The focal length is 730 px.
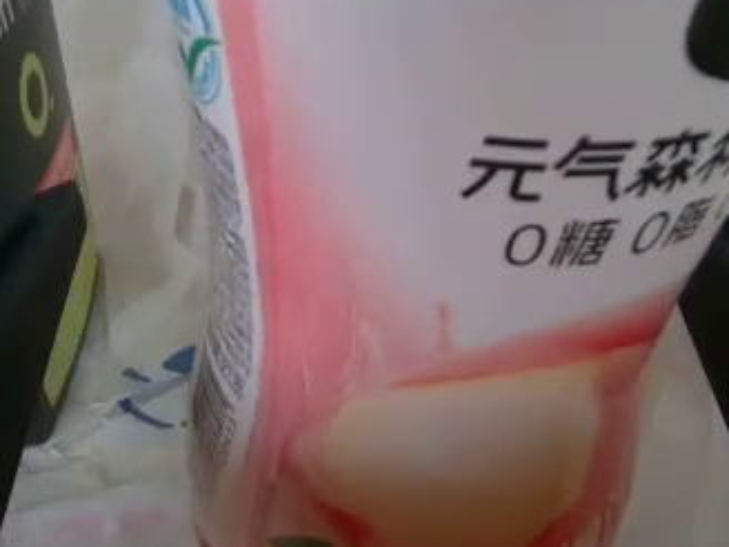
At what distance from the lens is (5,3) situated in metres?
0.113

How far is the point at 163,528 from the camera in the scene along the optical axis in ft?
0.456

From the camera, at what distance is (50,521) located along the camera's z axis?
13.7 cm

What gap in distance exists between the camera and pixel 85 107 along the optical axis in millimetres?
216

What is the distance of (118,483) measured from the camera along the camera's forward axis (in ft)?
0.467

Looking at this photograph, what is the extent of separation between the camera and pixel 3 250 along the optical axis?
99mm

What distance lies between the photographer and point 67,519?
0.137m

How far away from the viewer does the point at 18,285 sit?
0.095 m
